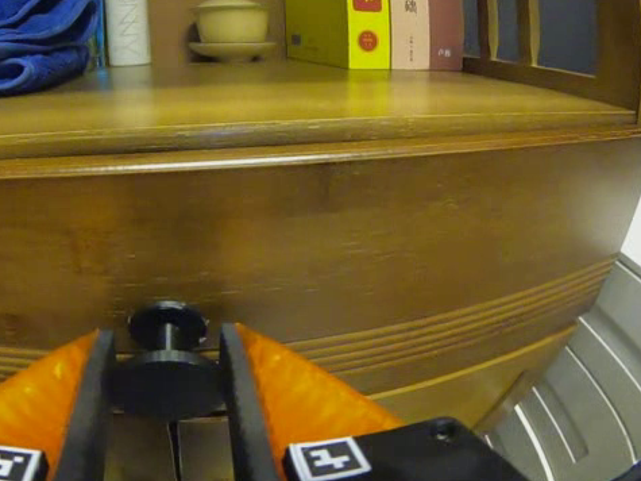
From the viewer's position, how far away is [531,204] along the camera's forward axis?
0.191 metres

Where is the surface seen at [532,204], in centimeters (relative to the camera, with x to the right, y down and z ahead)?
(10.2, -1.3, 19.1)

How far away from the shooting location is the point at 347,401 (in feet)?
0.365

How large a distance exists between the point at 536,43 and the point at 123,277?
34.5 centimetres

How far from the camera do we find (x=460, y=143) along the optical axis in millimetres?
163

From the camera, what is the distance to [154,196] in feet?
0.424

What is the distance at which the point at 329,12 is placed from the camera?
365 mm

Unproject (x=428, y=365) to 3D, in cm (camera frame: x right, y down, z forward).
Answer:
(6.1, 7.6, 22.3)

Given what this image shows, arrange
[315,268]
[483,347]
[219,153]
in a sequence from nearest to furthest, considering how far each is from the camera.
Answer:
[219,153] → [315,268] → [483,347]

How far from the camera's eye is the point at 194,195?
0.133 meters

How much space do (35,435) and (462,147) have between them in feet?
0.556

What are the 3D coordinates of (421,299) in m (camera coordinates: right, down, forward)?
(0.046, 0.030, 0.193)

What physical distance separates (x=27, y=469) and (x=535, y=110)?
241 millimetres

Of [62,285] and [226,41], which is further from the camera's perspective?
[226,41]

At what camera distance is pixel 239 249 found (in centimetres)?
15.0

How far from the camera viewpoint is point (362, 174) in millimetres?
149

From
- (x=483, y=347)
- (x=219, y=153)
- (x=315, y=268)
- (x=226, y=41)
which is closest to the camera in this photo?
(x=219, y=153)

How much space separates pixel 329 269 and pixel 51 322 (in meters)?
0.108

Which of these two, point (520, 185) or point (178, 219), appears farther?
point (520, 185)

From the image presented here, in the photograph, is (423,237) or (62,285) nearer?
(62,285)

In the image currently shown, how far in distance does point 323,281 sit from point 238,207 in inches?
1.97

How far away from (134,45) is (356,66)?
271 millimetres

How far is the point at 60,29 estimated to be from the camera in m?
0.239
